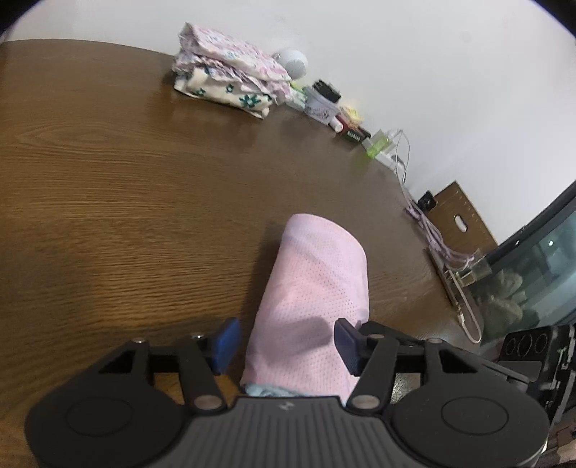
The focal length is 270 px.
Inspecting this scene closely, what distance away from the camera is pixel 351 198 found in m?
0.456

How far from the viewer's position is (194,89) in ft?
1.026

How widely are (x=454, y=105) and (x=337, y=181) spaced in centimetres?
87.2

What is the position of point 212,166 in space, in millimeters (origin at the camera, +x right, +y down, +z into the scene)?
(-80, -101, 267)

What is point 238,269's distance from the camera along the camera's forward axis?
0.212 meters

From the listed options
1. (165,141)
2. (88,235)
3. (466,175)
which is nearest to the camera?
(88,235)

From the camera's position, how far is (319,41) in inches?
19.97

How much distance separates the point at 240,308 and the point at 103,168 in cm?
16.5

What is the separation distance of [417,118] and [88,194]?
3.575ft

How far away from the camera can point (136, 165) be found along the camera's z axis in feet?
0.659

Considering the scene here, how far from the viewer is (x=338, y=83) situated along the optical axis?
0.651m

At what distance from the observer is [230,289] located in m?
0.197

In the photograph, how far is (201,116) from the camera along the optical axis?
31.2 cm

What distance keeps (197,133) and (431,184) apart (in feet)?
4.280

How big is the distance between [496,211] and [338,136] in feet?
3.571

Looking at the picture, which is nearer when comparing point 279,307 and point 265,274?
point 279,307

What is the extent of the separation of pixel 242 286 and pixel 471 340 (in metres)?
0.573

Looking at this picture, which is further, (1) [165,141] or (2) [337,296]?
(1) [165,141]

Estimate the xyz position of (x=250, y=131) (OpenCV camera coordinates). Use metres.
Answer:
(-0.058, -0.193, 0.369)

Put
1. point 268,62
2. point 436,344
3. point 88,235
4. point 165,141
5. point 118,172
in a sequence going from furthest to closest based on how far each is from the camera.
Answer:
1. point 268,62
2. point 165,141
3. point 118,172
4. point 88,235
5. point 436,344

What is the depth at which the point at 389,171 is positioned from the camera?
2.774 feet

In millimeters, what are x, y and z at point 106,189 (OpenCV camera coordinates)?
(-142, -55, 169)

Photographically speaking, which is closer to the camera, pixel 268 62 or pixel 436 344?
pixel 436 344
